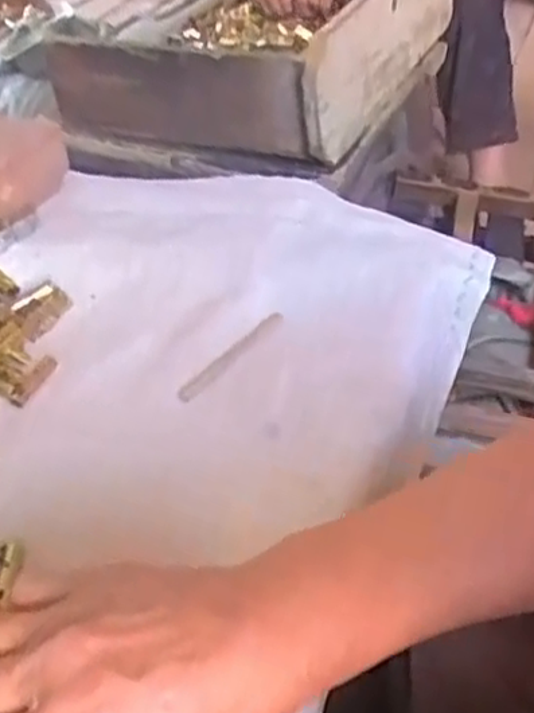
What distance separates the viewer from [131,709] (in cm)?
28.1

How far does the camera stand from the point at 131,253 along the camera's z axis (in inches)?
23.54

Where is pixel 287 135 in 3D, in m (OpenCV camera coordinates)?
(0.022, -0.246, 0.939)

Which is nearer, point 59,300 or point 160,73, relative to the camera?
point 59,300

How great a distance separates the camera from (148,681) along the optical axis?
283 millimetres

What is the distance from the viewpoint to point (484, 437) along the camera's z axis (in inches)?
33.75

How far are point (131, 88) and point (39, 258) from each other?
438mm

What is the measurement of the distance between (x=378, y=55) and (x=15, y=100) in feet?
2.324

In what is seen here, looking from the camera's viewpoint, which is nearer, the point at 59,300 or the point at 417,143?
the point at 59,300

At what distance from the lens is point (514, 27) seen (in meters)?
2.063

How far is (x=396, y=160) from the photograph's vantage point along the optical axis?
4.177ft

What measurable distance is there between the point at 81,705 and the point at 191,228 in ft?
1.311

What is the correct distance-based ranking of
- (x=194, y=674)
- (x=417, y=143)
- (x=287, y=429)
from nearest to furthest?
(x=194, y=674)
(x=287, y=429)
(x=417, y=143)

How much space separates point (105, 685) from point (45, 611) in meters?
0.050

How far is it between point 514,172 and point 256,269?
110.6cm

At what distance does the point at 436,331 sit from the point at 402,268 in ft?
0.199

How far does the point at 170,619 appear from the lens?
0.977 feet

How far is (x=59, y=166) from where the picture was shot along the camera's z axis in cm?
72.9

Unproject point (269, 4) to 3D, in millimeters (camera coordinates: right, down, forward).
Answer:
(4, -519, 1244)

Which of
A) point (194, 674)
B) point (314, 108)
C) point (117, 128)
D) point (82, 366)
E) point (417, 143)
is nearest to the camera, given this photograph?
point (194, 674)

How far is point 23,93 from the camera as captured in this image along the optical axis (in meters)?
1.484

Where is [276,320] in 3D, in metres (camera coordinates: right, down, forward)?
(0.006, -0.022, 0.535)

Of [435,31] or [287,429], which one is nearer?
[287,429]
